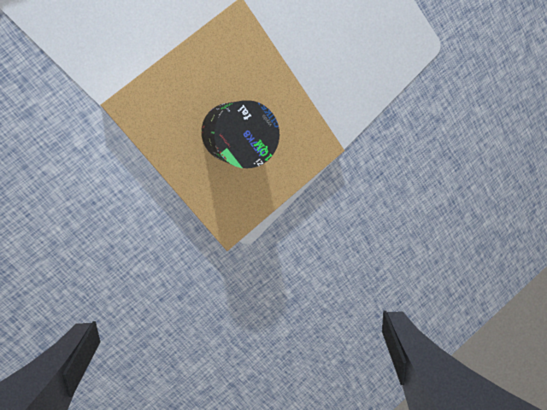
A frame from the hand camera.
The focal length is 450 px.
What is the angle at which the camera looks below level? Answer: 69 degrees.
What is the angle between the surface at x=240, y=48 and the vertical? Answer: 90 degrees.
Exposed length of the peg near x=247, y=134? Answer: 2.2 inches.
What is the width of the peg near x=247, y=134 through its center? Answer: 1.9 inches.
